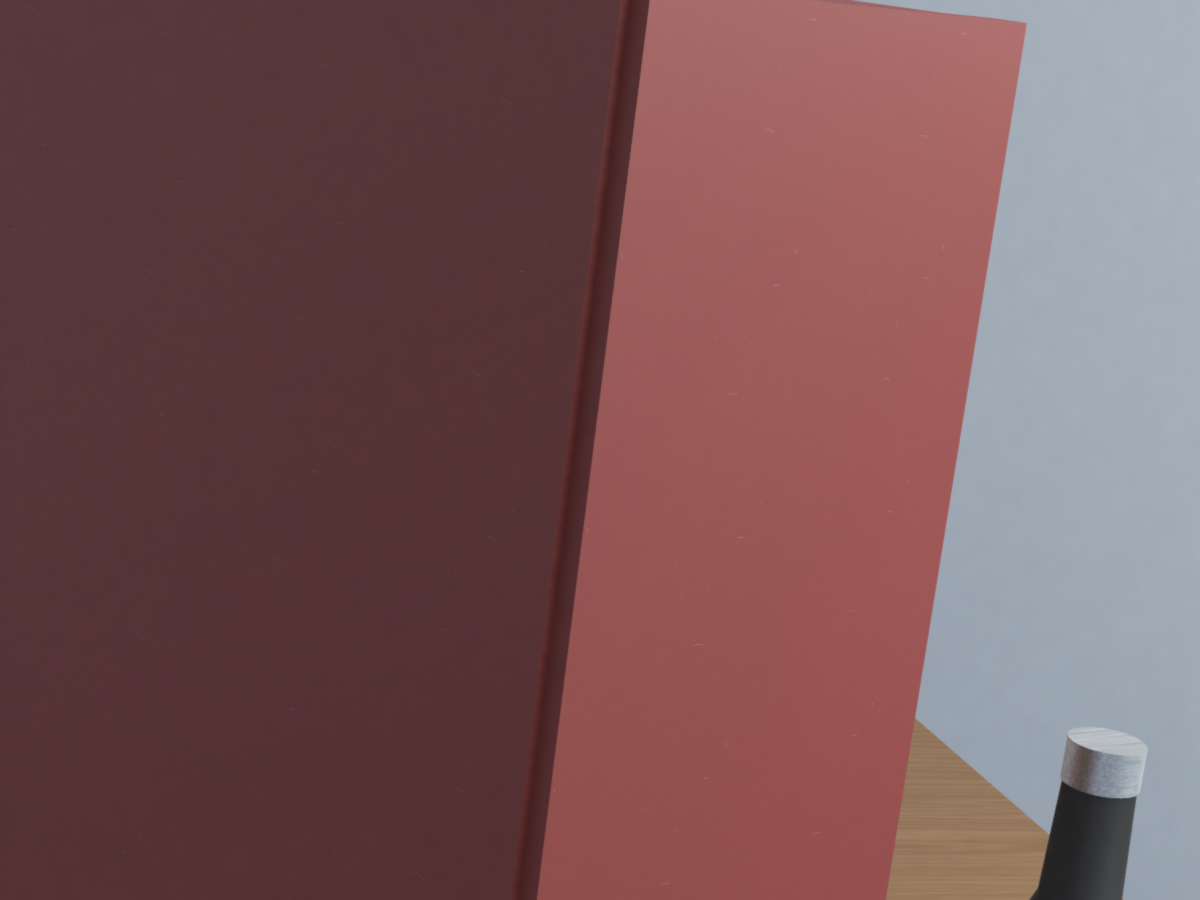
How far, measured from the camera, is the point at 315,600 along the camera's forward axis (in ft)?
2.24

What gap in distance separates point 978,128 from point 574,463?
0.18 meters

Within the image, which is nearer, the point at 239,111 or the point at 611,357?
the point at 611,357

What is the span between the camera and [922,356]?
28.02 inches

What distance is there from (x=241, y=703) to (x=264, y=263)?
0.445ft

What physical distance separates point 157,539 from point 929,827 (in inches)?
38.36

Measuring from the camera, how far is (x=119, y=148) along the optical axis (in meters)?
0.73

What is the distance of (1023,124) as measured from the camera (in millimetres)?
3502

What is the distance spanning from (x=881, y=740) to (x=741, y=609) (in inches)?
3.98

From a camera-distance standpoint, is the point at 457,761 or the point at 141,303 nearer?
the point at 457,761

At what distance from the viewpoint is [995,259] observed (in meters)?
3.55

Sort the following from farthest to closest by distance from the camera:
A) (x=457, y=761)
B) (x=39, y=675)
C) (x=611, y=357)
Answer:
(x=39, y=675) > (x=457, y=761) > (x=611, y=357)

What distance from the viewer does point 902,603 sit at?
0.74 m

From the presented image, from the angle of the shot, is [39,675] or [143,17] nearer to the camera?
[143,17]

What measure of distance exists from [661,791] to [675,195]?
17.5cm

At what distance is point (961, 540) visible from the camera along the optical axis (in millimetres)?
3639

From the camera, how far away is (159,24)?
0.71 m

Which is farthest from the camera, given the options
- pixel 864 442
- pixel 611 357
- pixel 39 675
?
pixel 39 675

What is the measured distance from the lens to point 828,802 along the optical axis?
2.405ft

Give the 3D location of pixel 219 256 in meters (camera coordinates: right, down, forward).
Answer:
(-0.115, -0.059, 0.700)

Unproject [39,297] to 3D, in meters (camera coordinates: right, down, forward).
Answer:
(-0.185, -0.050, 0.765)

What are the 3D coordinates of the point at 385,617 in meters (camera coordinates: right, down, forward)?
(-0.061, 0.048, 0.663)

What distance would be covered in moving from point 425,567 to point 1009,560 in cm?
302.9
